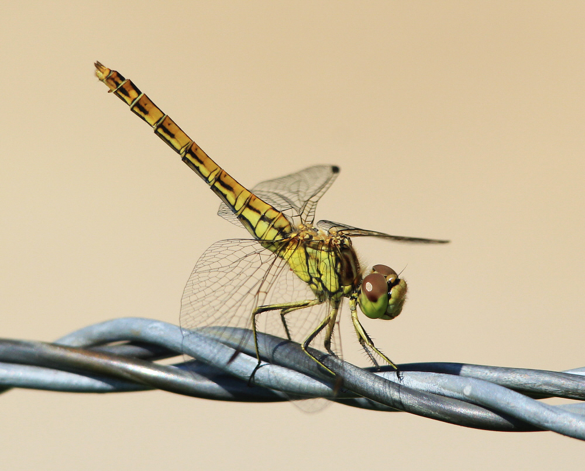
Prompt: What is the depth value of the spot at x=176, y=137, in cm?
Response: Roughly 8.5 cm

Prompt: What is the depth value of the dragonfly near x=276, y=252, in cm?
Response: Roughly 7.5 cm

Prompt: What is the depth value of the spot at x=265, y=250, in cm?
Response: Roughly 7.6 cm

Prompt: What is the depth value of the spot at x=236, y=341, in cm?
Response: Roughly 5.6 cm

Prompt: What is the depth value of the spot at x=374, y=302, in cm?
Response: Roughly 7.0 cm

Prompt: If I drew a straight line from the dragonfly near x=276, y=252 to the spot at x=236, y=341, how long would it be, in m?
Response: Roughly 0.020 m

